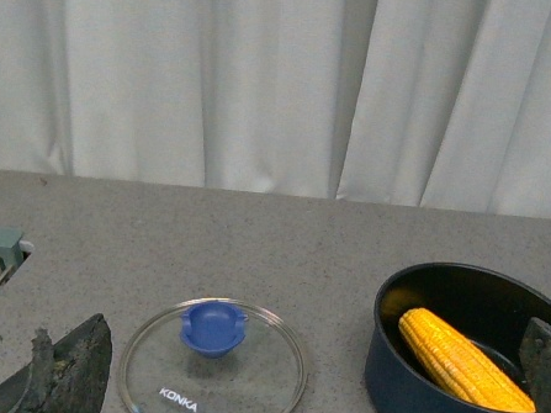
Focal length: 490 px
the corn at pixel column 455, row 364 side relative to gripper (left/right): right
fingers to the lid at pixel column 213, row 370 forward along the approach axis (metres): 0.25
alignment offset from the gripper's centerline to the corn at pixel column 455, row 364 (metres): right by 0.14 / down by 0.21
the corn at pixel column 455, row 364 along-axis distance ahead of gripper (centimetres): 21
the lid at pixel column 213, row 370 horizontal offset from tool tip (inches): left by 2
